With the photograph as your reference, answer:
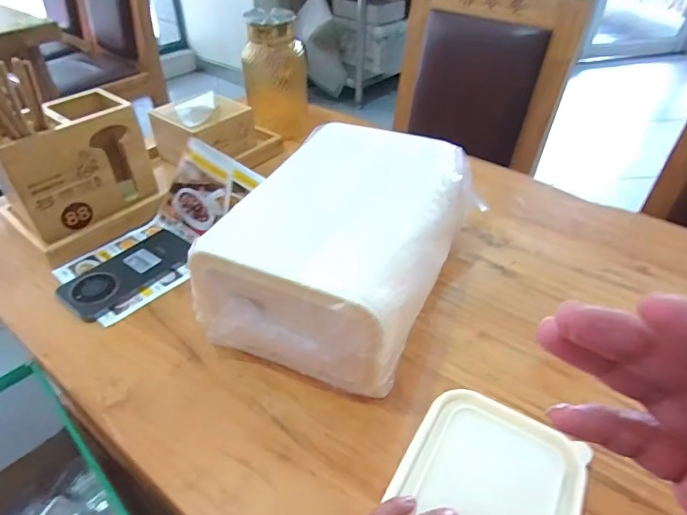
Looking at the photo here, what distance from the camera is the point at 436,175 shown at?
506 mm

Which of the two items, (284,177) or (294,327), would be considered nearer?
(294,327)

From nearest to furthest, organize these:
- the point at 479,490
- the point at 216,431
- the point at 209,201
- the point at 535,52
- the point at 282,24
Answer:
the point at 479,490, the point at 216,431, the point at 209,201, the point at 282,24, the point at 535,52

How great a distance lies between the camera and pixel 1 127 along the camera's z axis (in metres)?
0.49

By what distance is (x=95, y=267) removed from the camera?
0.57m

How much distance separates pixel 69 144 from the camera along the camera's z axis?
0.55m

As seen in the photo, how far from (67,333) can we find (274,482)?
28.7 cm

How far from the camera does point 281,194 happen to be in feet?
1.55

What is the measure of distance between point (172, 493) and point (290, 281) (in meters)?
0.20

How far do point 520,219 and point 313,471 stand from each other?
0.49 meters

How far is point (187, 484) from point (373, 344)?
0.19 m

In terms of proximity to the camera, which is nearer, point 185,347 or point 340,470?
point 340,470

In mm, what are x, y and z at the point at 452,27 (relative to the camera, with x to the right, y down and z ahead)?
(286, -607, 1182)

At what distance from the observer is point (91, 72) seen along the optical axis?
1.91 meters

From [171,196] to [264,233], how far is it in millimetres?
280

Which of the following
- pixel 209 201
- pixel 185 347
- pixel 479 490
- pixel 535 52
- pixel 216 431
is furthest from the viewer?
pixel 535 52

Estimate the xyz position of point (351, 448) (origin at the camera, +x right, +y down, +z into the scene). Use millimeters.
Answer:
(7, 173, 411)

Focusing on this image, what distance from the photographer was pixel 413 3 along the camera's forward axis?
119.6 centimetres

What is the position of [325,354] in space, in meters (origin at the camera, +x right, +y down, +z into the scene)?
(-0.017, 0.089, 0.414)

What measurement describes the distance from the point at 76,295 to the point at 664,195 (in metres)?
1.16

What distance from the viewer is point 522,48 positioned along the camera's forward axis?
1082mm

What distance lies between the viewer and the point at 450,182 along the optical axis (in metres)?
0.51

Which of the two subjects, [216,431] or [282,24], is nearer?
[216,431]
